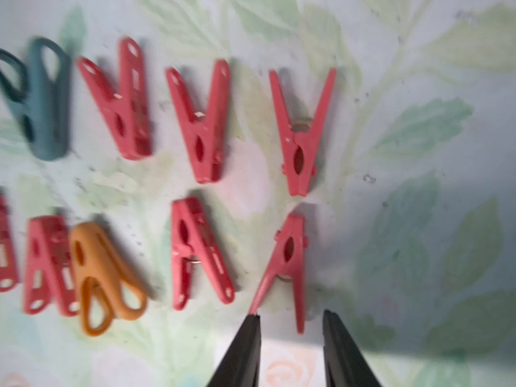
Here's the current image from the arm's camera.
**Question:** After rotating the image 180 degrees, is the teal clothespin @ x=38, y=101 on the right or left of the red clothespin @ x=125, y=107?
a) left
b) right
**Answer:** b)

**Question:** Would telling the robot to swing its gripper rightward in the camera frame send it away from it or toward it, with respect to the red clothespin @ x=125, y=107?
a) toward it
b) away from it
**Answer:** b)

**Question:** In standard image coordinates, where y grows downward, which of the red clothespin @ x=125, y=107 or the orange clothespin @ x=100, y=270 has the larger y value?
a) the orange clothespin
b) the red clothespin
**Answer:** a)

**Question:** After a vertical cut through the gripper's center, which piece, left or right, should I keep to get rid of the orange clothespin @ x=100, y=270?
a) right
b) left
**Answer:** a)

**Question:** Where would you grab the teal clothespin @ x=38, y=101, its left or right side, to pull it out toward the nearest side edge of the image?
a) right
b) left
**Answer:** b)

